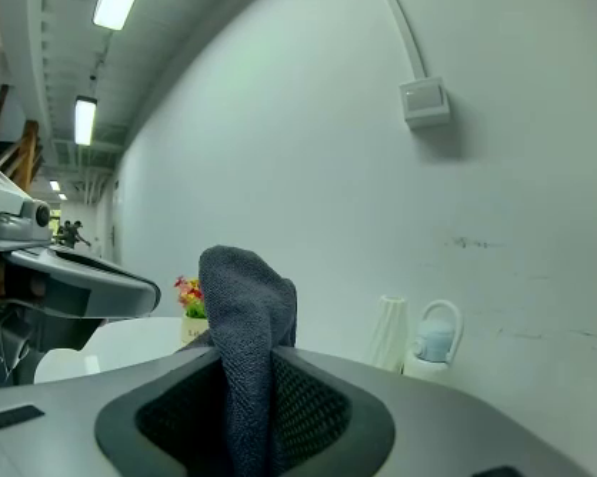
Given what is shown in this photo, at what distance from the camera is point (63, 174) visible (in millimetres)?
2501

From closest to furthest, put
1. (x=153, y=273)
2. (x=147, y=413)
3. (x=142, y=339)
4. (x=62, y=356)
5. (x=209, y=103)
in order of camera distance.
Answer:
(x=147, y=413)
(x=62, y=356)
(x=142, y=339)
(x=209, y=103)
(x=153, y=273)

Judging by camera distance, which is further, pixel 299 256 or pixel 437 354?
pixel 299 256

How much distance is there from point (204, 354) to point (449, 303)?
0.382 m

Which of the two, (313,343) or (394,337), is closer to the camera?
(394,337)

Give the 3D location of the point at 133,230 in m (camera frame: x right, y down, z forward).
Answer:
(-1.633, -0.091, 1.763)

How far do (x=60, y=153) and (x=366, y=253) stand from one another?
4.578m

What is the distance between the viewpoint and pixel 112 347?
400 millimetres

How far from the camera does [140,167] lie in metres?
1.653

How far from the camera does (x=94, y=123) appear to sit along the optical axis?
197.1 centimetres

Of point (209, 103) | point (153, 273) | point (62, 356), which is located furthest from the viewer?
point (153, 273)

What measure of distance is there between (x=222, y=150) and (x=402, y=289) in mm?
796

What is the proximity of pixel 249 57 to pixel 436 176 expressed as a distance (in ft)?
2.714

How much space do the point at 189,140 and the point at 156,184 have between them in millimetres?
549

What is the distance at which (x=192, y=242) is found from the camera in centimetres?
95.7

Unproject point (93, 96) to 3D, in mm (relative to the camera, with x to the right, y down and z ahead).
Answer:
(-2179, -1666, 1481)

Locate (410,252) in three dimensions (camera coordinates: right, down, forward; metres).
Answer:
(0.225, 0.026, 0.425)

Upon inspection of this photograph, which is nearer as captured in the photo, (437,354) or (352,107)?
(437,354)

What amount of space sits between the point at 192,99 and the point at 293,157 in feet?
3.011

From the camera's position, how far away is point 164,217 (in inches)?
46.69

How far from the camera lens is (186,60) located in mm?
1129

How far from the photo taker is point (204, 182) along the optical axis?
2.920ft

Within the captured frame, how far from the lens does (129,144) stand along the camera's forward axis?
6.958 ft
